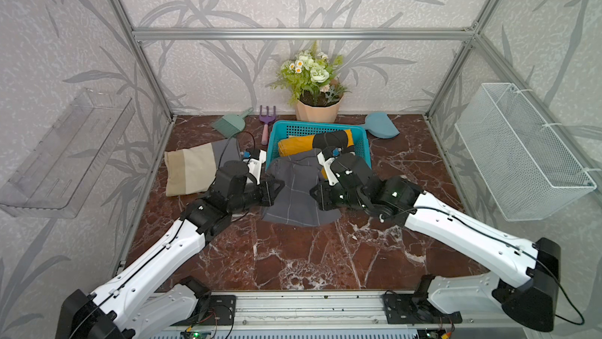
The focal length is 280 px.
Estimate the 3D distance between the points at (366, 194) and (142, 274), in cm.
41.6
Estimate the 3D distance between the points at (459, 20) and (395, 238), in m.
0.770
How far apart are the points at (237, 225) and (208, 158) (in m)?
0.294
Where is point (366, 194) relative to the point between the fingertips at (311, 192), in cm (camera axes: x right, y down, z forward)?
9.0, -3.9, -20.2
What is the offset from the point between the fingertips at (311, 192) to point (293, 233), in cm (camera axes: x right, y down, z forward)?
-4.5, 16.2, 15.2
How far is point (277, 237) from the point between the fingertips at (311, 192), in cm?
24.2
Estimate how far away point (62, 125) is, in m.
0.691
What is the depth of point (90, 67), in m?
0.799
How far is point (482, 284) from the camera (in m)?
0.518
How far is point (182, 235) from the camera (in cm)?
50.8
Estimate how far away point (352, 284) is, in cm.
79.5
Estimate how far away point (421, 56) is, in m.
1.071
